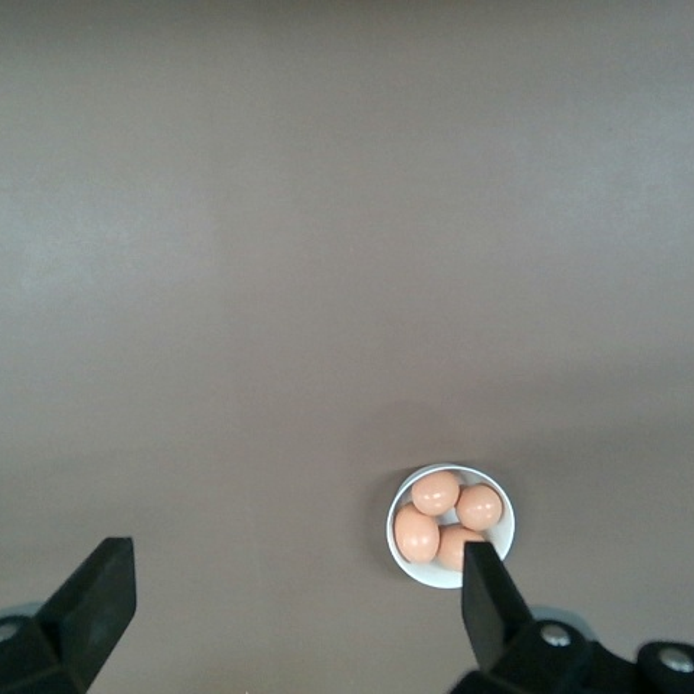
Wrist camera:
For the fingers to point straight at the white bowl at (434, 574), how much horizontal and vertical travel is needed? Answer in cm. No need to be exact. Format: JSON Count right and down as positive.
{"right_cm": 10, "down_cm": 19}
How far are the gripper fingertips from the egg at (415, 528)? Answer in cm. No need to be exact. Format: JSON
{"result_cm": 37}
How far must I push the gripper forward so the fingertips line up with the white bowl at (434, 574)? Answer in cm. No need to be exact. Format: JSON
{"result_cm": 34}
